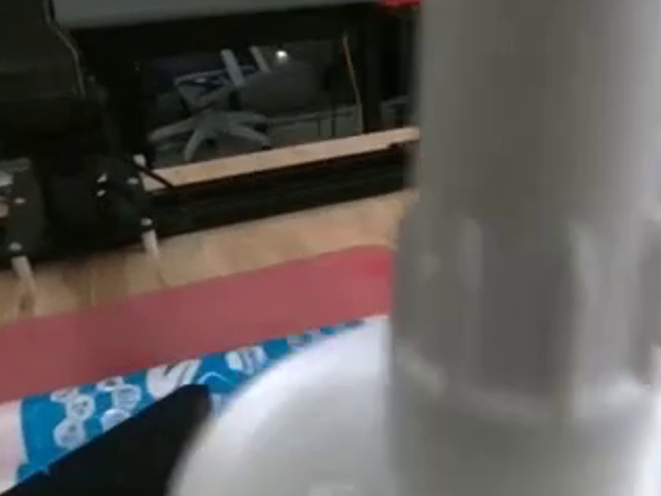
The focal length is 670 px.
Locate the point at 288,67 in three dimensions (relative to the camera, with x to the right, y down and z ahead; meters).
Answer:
(-0.215, -0.920, 3.498)

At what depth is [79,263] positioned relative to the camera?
0.57m

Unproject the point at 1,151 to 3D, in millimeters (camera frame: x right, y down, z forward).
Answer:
(-267, -77, 546)

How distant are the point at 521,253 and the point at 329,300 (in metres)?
0.36

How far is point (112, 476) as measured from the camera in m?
0.07

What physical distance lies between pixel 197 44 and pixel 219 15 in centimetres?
4.8

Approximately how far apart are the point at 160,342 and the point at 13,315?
184mm

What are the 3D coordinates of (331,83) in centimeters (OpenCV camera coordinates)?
(0.7, -84.3, 352.7)

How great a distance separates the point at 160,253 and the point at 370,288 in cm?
23.9

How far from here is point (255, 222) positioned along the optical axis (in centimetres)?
63.0

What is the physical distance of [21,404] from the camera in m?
0.33

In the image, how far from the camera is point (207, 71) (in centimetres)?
354.4

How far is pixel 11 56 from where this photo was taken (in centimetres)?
51.7

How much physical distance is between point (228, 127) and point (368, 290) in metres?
2.97

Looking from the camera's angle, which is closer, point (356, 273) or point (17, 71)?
point (356, 273)

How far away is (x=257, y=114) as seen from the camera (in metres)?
3.50

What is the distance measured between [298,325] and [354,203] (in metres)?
0.28

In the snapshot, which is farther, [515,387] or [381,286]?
[381,286]

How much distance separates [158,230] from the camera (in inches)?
23.74

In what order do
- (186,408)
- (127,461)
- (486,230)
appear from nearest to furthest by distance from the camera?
(486,230) < (127,461) < (186,408)

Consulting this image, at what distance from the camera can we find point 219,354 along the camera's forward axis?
355mm

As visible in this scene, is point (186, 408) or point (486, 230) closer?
point (486, 230)

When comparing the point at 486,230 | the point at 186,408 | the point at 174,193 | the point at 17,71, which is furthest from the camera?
the point at 174,193
